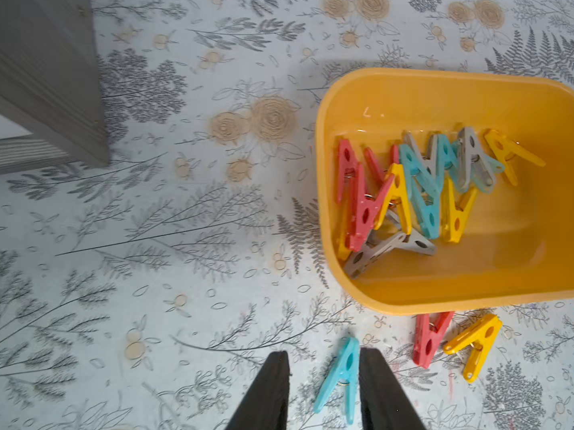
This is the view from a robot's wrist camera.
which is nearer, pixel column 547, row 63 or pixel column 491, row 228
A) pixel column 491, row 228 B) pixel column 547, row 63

A

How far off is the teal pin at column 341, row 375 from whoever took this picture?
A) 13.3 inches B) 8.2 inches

B

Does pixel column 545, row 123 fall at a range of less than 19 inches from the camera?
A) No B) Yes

B

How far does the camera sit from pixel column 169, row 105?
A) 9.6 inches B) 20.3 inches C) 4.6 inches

A

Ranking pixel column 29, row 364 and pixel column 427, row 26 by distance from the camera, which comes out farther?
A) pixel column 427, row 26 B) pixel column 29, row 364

A

